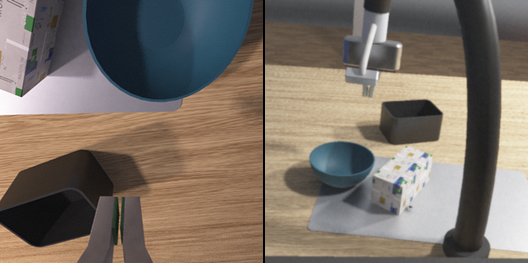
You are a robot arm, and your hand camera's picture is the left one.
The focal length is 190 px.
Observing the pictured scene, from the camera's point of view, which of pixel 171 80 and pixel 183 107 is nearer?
pixel 171 80

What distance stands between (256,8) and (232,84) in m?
0.09

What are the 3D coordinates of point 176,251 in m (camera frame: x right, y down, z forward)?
(0.123, 0.325, 0.517)

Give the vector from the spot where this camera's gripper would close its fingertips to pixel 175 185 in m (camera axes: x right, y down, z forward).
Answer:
(0.092, 0.059, 0.254)

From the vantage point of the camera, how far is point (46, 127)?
0.30 m

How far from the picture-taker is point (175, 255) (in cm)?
53.0

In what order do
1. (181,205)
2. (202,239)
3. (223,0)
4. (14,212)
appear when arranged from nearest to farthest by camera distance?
(223,0) < (14,212) < (181,205) < (202,239)

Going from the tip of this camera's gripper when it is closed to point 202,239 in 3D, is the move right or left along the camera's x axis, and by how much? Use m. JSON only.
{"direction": "right", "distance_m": 0.187}

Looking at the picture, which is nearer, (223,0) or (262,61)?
(223,0)

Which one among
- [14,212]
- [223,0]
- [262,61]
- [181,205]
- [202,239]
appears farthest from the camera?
[202,239]

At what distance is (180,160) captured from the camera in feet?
1.11

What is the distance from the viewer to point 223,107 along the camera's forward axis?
0.926 feet

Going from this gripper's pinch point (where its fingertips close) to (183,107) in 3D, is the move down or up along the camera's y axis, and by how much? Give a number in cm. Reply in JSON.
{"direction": "up", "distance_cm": 8.2}

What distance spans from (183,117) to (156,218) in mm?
260

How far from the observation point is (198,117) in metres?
0.29

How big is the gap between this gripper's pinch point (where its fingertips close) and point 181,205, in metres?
0.33

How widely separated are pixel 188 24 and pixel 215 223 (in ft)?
1.40

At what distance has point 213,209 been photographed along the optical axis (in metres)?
0.42

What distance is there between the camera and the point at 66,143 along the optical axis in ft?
1.03

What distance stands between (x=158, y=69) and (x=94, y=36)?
8.7 cm

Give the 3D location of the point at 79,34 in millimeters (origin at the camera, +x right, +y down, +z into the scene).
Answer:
(-62, -115, 227)

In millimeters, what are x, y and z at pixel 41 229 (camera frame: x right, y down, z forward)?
(-170, 185, 358)

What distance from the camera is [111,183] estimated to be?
0.36 meters

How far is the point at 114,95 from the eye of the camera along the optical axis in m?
0.27

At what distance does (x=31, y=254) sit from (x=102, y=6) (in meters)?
0.61

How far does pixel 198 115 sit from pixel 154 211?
244mm

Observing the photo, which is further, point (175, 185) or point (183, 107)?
point (175, 185)
